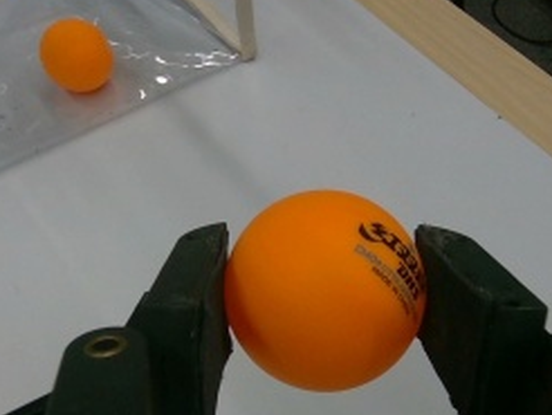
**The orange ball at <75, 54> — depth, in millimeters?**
270

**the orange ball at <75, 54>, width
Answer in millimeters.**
38

